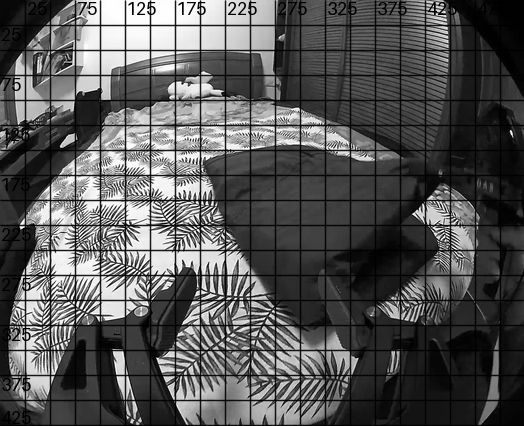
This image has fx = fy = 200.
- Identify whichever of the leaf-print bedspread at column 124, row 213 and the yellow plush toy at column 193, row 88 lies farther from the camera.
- The yellow plush toy
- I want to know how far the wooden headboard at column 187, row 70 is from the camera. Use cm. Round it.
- Approx. 132 cm
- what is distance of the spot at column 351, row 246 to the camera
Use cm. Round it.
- Approx. 17 cm
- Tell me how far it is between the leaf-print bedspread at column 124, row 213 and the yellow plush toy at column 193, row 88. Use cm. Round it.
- Approx. 145 cm
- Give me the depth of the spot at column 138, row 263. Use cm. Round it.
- Approx. 25 cm
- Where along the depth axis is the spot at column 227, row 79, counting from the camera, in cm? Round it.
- Approx. 149 cm
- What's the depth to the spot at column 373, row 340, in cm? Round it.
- Approx. 6 cm
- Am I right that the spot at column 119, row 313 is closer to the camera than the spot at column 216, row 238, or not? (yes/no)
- Yes
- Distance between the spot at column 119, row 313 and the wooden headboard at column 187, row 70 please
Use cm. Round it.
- Approx. 187 cm
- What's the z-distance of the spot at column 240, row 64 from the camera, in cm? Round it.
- Approx. 146 cm
